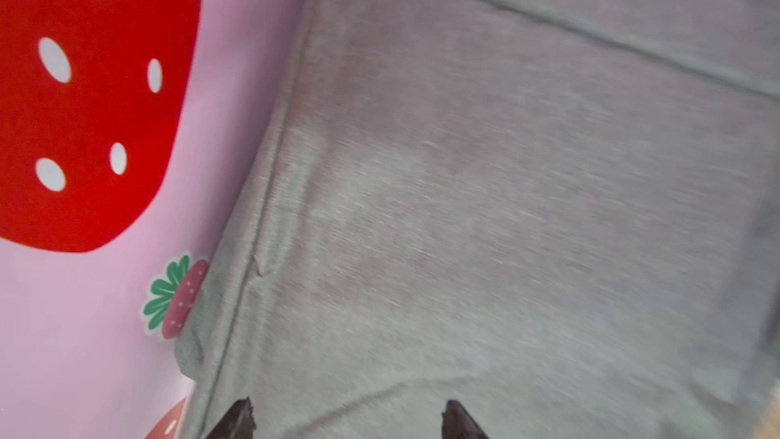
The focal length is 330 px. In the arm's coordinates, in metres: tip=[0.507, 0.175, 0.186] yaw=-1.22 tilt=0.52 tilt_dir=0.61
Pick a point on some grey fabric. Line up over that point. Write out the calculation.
Grey fabric: pixel (526, 230)
Spot straight below the gripper: (376, 323)
Offset right in the image: about 0.078 m
Offset up in the image: about 0.047 m
Image right, in the arm's axes = (cos(yaw), sin(yaw)) = (cos(-1.22), sin(-1.22)) = (0.344, -0.939)
Image up, in the arm's axes = (-sin(yaw), cos(yaw)) = (0.939, 0.344)
Move = offset right * image right + offset up * image up = 0.078 * (0.344, -0.939) + 0.047 * (0.939, 0.344) = (0.071, -0.057) m
Goal = tip + move = (0.507, 0.175) + (0.071, -0.057) = (0.578, 0.118) m
Distance to move = sqrt(0.071^2 + (-0.057)^2) = 0.091 m
Lined up before the move (within 0.02 m)? 0.091 >= 0.02, so no
